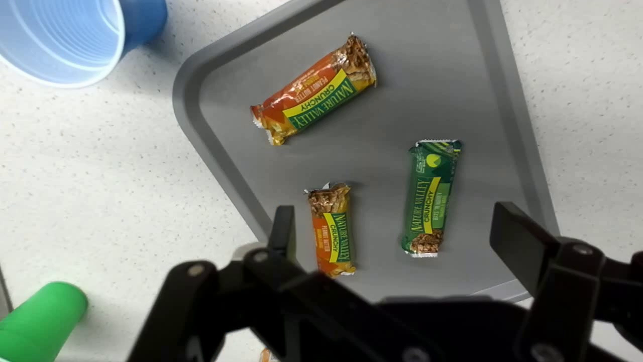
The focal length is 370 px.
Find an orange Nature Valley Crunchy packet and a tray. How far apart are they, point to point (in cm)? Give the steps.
Orange Nature Valley Crunchy packet: at (340, 76), depth: about 32.3 cm
Tray: at (447, 93), depth: about 35.3 cm
Offset in the image plane: about 10.5 cm
Depth offset = 35.3 - 32.3 = 3.0 cm
Straight-line distance = sqrt(offset in the image plane^2 + depth offset^2) = sqrt(10.5^2 + 3.0^2) = 10.9 cm
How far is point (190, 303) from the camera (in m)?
0.091
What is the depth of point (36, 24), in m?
0.259
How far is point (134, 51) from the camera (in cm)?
34.1
